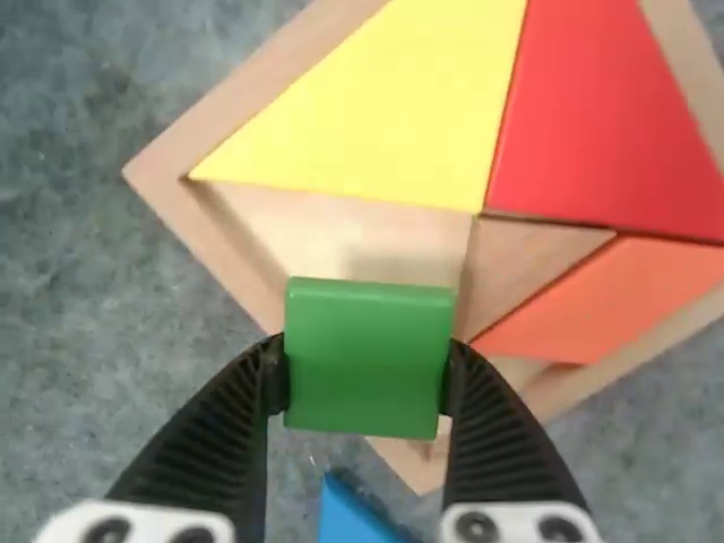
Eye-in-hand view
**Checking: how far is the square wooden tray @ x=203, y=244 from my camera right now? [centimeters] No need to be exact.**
I'd estimate 12 cm.

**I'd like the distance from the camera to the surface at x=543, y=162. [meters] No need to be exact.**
Close to 0.12 m.

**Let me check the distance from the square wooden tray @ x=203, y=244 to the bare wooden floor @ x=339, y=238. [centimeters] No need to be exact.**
It's about 3 cm.

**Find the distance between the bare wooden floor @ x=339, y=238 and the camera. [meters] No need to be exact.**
0.13 m or so.

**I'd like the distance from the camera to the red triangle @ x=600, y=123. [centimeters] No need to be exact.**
Somewhere near 12 cm.

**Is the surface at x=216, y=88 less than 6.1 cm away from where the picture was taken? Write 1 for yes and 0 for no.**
0

